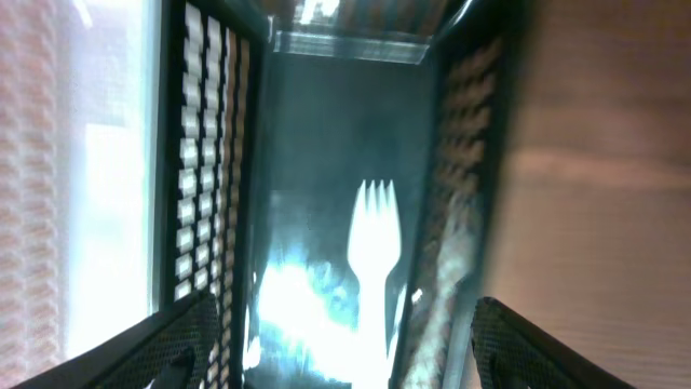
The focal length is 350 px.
Question: Could you check if the point at (495, 204) is closer to the camera than 30 cm?
[a] Yes
[b] No
Answer: [a] Yes

Question: Could you check if the point at (487, 15) is closer to the camera than 15 cm?
[a] No
[b] Yes
Answer: [a] No

Question: Could you check if the point at (636, 67) is closer to the camera than 27 cm?
[a] Yes
[b] No
Answer: [a] Yes

Question: Could you check if the point at (216, 24) is closer to the camera than 8 cm?
[a] Yes
[b] No
Answer: [b] No

Question: Could you check if the point at (383, 256) is closer to the camera than 30 cm?
[a] No
[b] Yes
Answer: [b] Yes

Question: Could you check if the point at (316, 25) is closer to the camera than 8 cm?
[a] No
[b] Yes
Answer: [a] No

